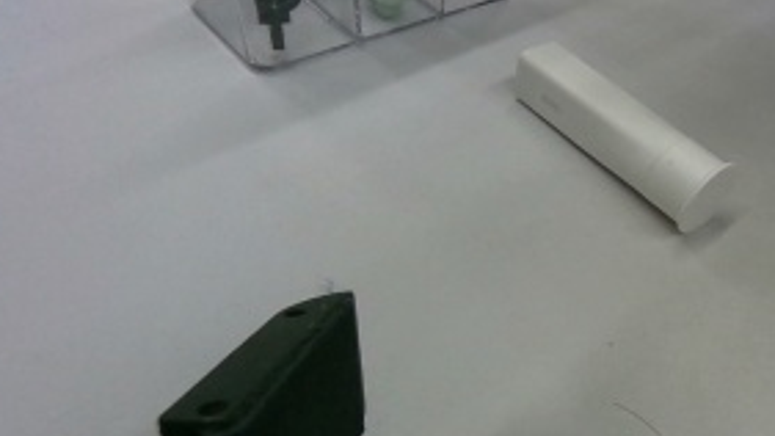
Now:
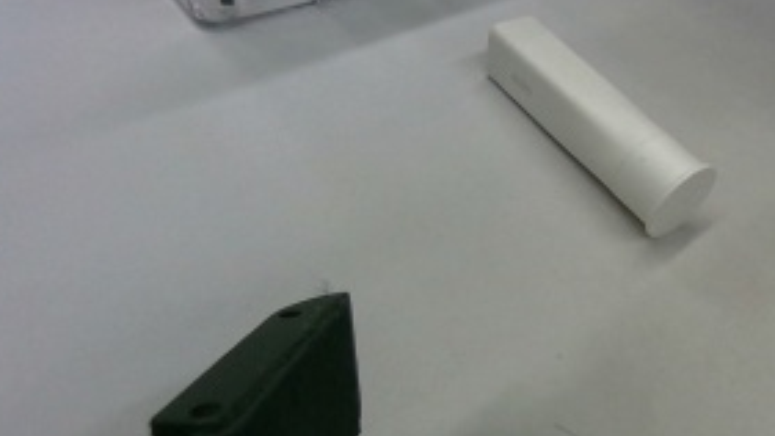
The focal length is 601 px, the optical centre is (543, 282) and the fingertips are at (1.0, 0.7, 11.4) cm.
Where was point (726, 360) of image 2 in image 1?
[760, 340]
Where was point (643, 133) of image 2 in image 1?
[668, 139]
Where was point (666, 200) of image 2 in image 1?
[694, 198]
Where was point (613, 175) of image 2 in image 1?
[642, 179]
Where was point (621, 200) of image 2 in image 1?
[652, 201]
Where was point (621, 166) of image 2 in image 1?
[650, 171]
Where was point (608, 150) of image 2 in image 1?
[636, 157]
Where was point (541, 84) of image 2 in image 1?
[569, 102]
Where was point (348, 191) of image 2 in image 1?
[402, 209]
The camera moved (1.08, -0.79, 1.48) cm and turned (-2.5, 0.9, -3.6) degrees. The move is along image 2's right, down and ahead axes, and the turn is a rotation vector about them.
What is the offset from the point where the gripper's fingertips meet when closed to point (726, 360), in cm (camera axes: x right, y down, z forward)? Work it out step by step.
Same point in image 1: (760, 340)
Lens distortion: small
Without the rotation = (760, 340) rotated by (2.5, -0.9, 3.6) degrees = (745, 326)
Shift in y = 326 - 360 = -34 px
Pixels from centre = 326 - 282 = 44 px
Depth = (focal length * move down - pixels from centre * move ahead) / shift = (601 * (-0.79) - 44 * 1.48) / (-34) = (-474.79 - 65.12) / (-34) = -539.91 / (-34) = 15.9 cm
Right of the camera = (x - centre x) * depth / focal length = (726 - 543) * 15.9 / 601 = 4.8 cm
Down from the camera = (y - centre y) * depth / focal length = (360 - 282) * 15.9 / 601 = 2.1 cm
Offset = (right, down, depth) - fingertips = (4.8, 2.1, 15.9) - (1.0, 0.7, 11.4) = (3.8, 1.4, 4.5) cm
Would the fingertips close on that exact spot? no
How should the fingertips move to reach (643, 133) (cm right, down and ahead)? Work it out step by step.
Same point in image 1: (668, 139)
Lens distortion: small
Without the rotation = (668, 139) rotated by (2.5, -0.9, 3.6) degrees = (669, 119)
Shift in x = 669 - 643 = 26 px
Pixels from centre = 669 - 543 = 126 px
Depth = (focal length * move right - pixels from centre * move ahead) / shift = (601 * 1.08 - 126 * 1.48) / 26 = (649.08 - 186.48) / 26 = 462.6 / 26 = 17.8 cm
Right of the camera = (x - centre x) * depth / focal length = (643 - 543) * 17.8 / 601 = 3.0 cm
Down from the camera = (y - centre y) * depth / focal length = (133 - 282) * 17.8 / 601 = -4.4 cm
Offset = (right, down, depth) - fingertips = (3.0, -4.4, 17.8) - (1.0, 0.7, 11.4) = (2.0, -5.1, 6.4) cm
Would the fingertips close on that exact spot? no
